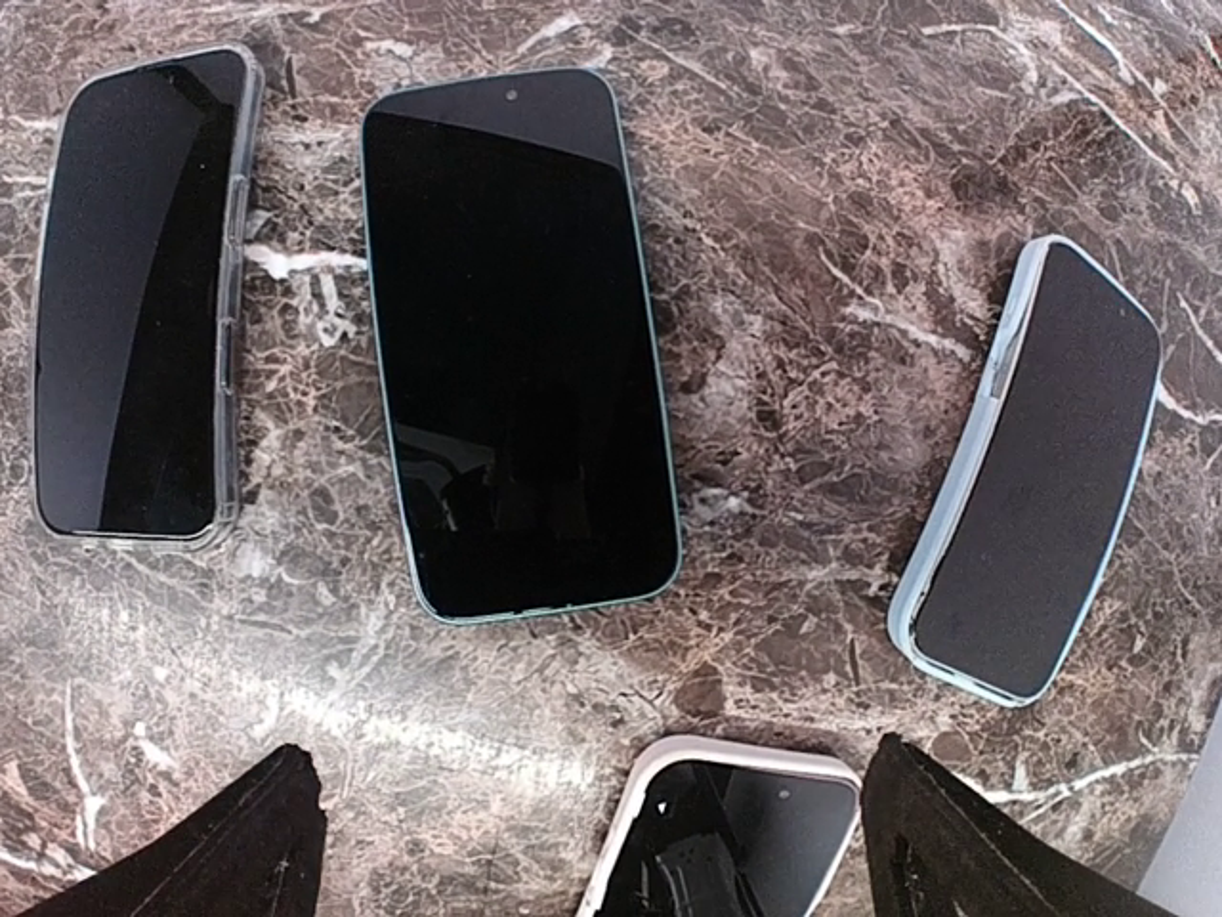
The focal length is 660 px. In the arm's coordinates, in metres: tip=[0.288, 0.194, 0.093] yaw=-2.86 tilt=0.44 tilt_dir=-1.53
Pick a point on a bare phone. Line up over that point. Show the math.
Bare phone: pixel (516, 344)
Where the gripper would land: (563, 645)
Offset right in the picture ≈ -0.011 m
Offset up in the picture ≈ 0.080 m
Picture right, in the arm's axes = (cos(yaw), sin(yaw)) = (cos(-2.86), sin(-2.86)) = (-0.961, -0.278)
Picture up, in the arm's axes = (-sin(yaw), cos(yaw)) = (0.278, -0.961)
Move = offset right × picture right + offset up × picture up = -0.011 × (-0.961, -0.278) + 0.080 × (0.278, -0.961) = (0.033, -0.074) m
New position = tip + move = (0.288, 0.194) + (0.033, -0.074) = (0.321, 0.120) m
Length of the move = √(0.033² + (-0.074)²) = 0.081 m
Lined up to begin with (within 0.02 m)? 0.081 ≥ 0.02, so no
